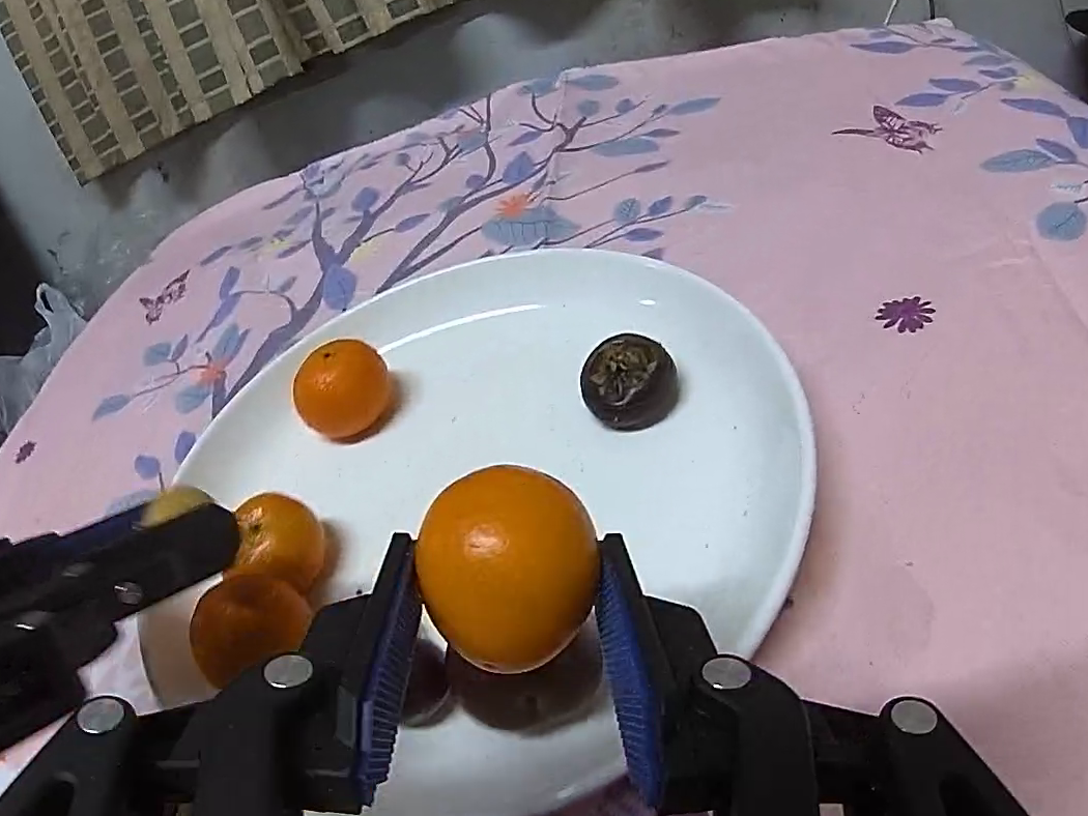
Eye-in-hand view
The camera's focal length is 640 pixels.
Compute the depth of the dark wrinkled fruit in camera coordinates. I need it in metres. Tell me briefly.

That's 0.230 m.

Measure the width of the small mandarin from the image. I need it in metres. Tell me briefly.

0.047 m wide.

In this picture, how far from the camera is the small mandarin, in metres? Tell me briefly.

Its depth is about 0.269 m.

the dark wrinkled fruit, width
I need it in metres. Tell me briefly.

Somewhere near 0.036 m.

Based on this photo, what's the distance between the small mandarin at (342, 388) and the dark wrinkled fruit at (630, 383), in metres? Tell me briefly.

That's roughly 0.123 m.

